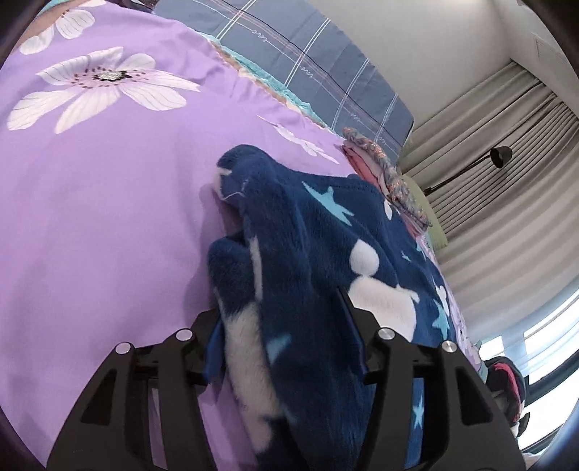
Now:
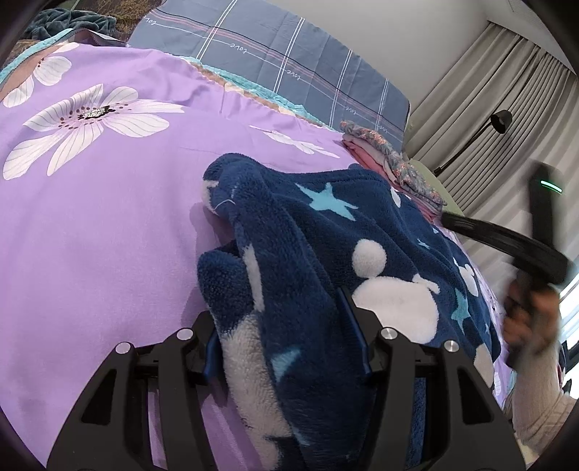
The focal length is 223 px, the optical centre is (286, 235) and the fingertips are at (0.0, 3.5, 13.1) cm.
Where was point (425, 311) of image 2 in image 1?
[406, 317]
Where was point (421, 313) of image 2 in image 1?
[402, 319]
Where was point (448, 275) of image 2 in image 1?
[429, 289]
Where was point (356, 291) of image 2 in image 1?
[350, 291]
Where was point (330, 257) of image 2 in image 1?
[328, 255]
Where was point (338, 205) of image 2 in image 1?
[337, 210]
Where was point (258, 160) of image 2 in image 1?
[270, 155]
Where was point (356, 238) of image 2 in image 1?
[354, 239]
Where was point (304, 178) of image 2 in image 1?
[309, 178]
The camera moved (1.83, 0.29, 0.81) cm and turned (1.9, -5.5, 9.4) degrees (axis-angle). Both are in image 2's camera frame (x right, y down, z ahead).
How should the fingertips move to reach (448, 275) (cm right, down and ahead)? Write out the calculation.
In image 1: (429, 289)
Lens distortion: too large to triangulate
Depth ≈ 17.9 cm
Right of the camera ≈ 16.4 cm
Down from the camera ≈ 4.1 cm
Offset = (right, down, depth) - fingertips = (16.4, 4.1, 17.9) - (0.0, 3.5, 13.1) = (16.4, 0.6, 4.8) cm
Between the fingers? no
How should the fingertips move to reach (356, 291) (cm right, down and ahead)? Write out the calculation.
In image 1: (350, 291)
Lens distortion: small
Corrected for the turn = (350, 291) rotated by (-1.9, 5.5, -9.4) degrees = (384, 287)
Shift in x = 384 - 356 = 28 px
Pixels from centre = 384 - 286 = 98 px
Depth = (focal length × move right - pixels from centre × move ahead) / shift = (223 × 1.83 - 98 × 0.81) / 28 = (408.09 - 79.38) / 28 = 328.71 / 28 = 11.7 cm
Right of the camera ≈ 3.9 cm
Down from the camera ≈ 3.1 cm
Offset = (right, down, depth) - fingertips = (3.9, 3.1, 11.7) - (0.0, 3.5, 13.1) = (3.9, -0.4, -1.4) cm
Between the fingers? maybe
